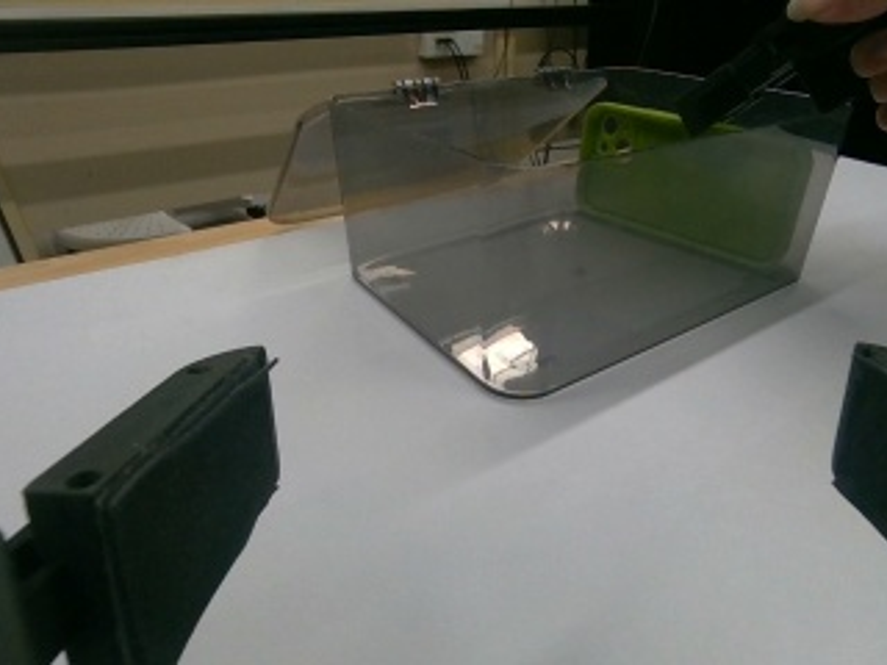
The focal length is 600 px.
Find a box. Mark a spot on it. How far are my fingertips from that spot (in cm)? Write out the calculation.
Where the fingertips would meet: pixel (539, 372), depth ≈ 11.4 cm
Box: pixel (566, 228), depth ≈ 21.8 cm
Ahead = object depth - fingertip depth = 21.8 - 11.4 = 10.4 cm
Right of the fingertips ≈ 1.9 cm
Down from the fingertips ≈ -4.5 cm
Straight-line distance = √(ahead² + right² + down²) = √(10.4² + 1.9² + (-4.5)²) = 11.5 cm
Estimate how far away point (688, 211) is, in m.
0.26
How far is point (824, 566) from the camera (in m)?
0.18
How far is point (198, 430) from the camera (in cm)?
7.2
